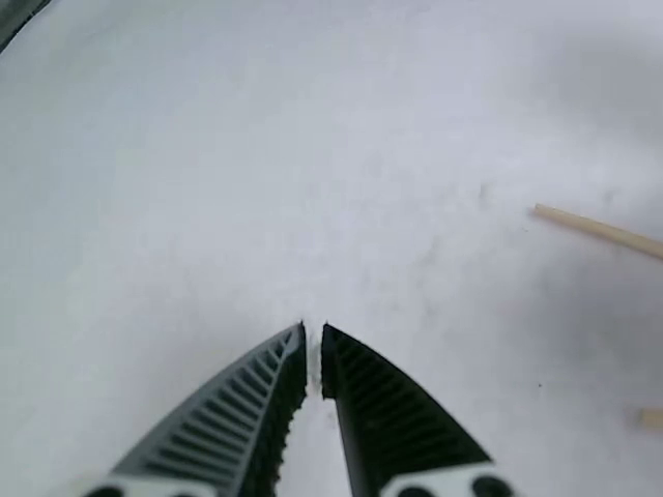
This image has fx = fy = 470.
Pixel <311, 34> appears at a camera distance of 28.7cm.
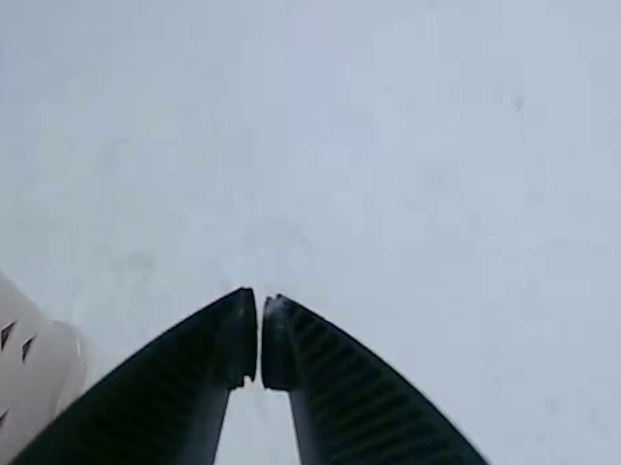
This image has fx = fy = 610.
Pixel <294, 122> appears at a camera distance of 31.0cm.
